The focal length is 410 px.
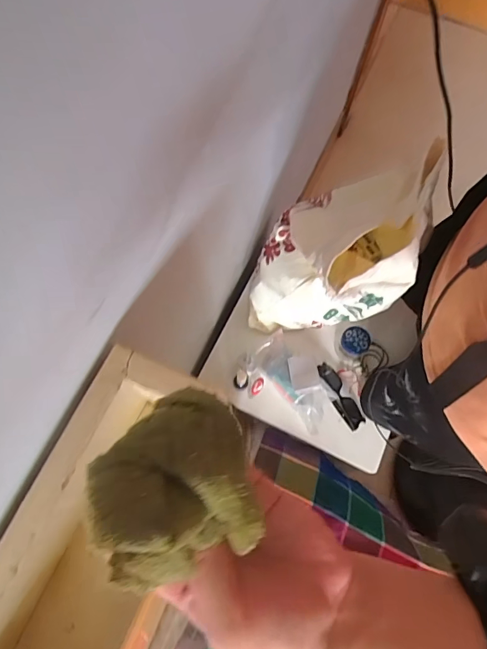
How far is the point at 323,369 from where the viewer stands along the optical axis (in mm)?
808

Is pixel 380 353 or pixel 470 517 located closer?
pixel 470 517

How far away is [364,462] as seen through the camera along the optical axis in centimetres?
76.2

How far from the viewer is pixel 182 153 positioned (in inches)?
13.61

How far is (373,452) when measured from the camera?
2.496 feet

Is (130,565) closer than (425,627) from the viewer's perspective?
Yes

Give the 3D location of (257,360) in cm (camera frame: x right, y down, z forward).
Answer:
(2.7, 6.9, 78.9)

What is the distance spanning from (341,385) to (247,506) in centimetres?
67.3

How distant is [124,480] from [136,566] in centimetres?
3.0

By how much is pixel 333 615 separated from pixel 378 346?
0.689 meters

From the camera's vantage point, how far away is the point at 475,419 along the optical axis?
0.441 meters

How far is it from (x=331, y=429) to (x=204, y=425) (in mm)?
649

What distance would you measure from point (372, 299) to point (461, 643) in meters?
0.443

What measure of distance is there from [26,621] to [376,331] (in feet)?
2.341

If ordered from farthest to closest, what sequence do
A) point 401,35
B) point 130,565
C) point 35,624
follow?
point 401,35, point 35,624, point 130,565

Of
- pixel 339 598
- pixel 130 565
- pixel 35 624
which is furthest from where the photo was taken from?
pixel 35 624

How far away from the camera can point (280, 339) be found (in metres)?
0.795

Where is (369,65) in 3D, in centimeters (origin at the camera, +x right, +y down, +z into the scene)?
(44.9, -92.1, 144.9)

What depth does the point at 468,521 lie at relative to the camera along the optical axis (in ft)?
0.763

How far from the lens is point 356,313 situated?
2.156 feet

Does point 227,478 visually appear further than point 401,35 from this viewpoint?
No

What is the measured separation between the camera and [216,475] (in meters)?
0.162

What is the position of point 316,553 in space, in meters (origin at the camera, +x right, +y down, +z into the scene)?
(0.037, 0.116, 0.206)
